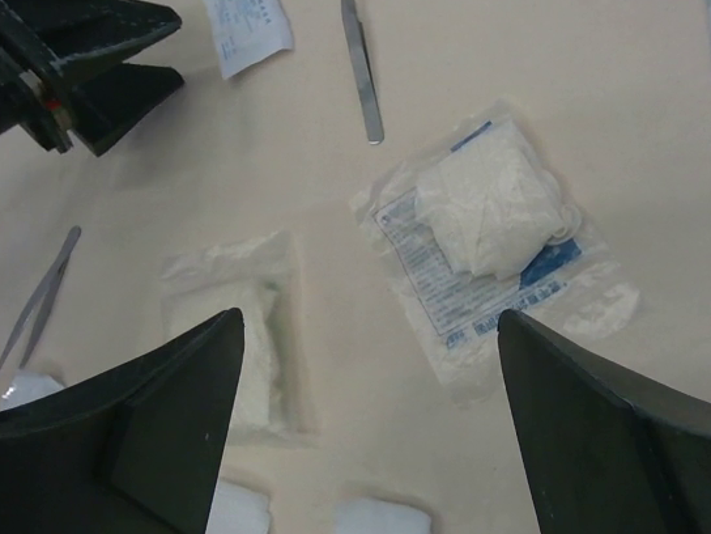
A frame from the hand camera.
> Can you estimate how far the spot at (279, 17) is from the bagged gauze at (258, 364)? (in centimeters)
22.6 centimetres.
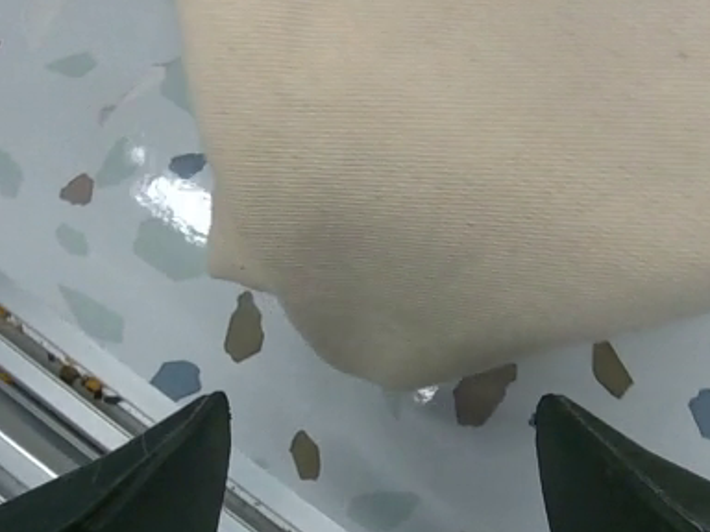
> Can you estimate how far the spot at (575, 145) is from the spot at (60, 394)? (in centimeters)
17.1 centimetres.
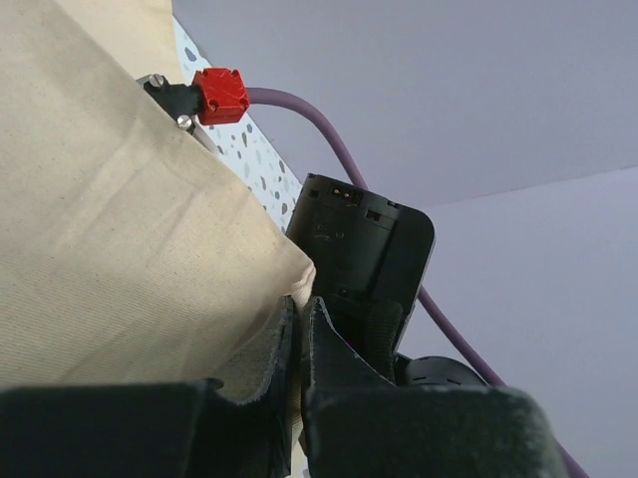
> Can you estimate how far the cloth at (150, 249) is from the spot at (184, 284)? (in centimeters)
1.7 centimetres.
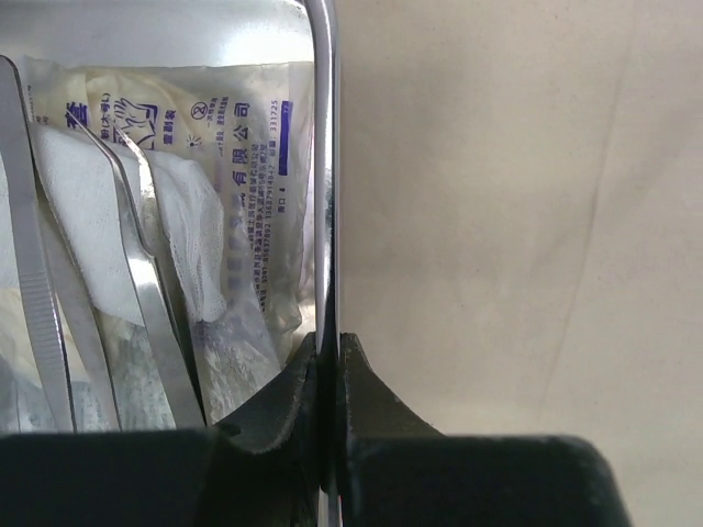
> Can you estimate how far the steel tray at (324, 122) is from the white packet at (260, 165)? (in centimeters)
2.3 centimetres.
